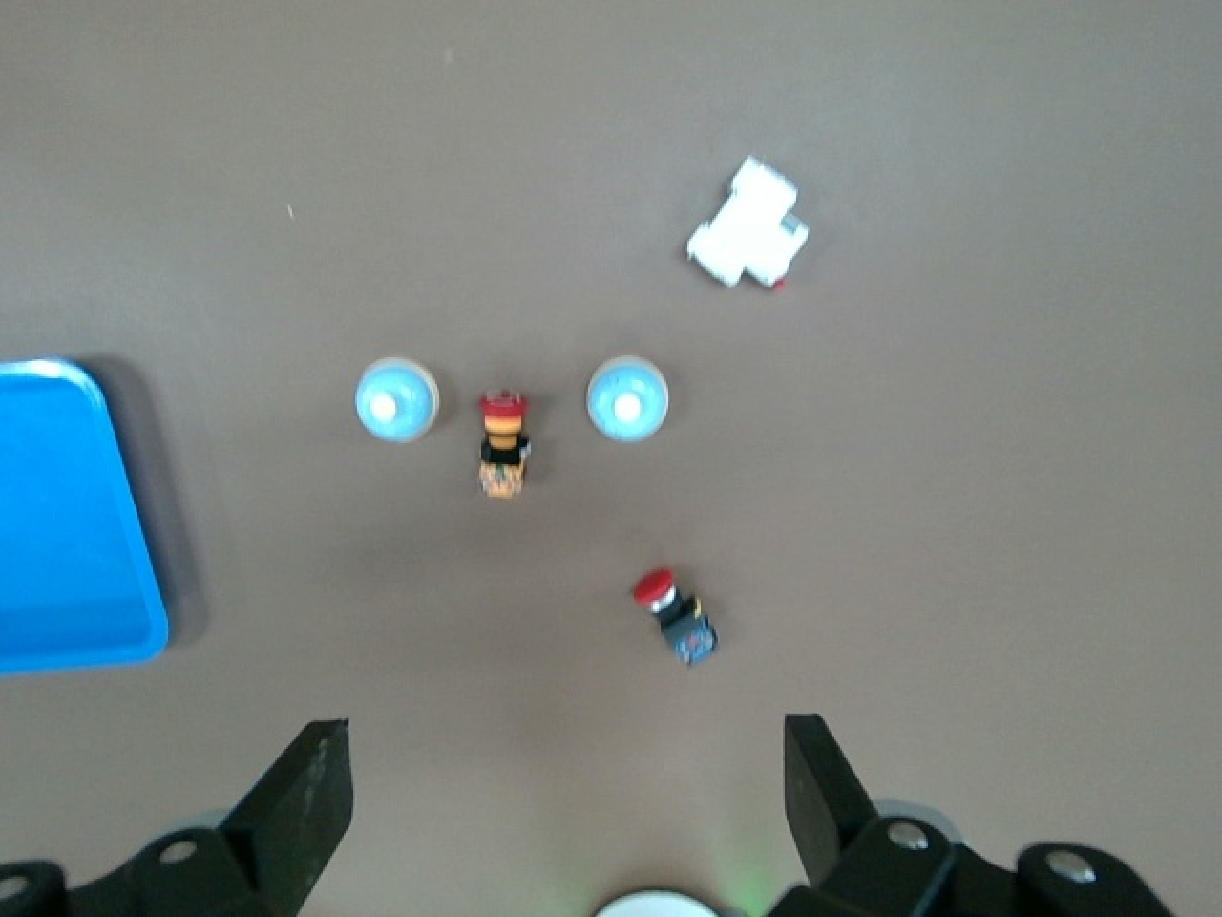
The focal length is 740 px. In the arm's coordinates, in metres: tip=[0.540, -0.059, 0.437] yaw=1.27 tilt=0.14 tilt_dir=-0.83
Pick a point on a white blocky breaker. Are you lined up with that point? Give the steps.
White blocky breaker: pixel (753, 237)
Going straight down, the gripper lands at: (633, 413)
Error right in the picture ≈ 0.086 m
Error up in the picture ≈ 0.125 m
Picture right, in the arm's axes = (cos(yaw), sin(yaw)) = (cos(1.27), sin(1.27)) = (0.296, 0.955)
Picture up, in the arm's axes = (-sin(yaw), cos(yaw)) = (-0.955, 0.296)
Move = error right · picture right + error up · picture up = 0.086 · (0.296, 0.955) + 0.125 · (-0.955, 0.296) = (-0.094, 0.119) m
New position = tip + move = (0.540, -0.059) + (-0.094, 0.119) = (0.446, 0.060) m
Distance to move = √((-0.094)² + 0.119²) = 0.152 m
Lined up (within 0.02 m)? 0.152 ≥ 0.02, so no
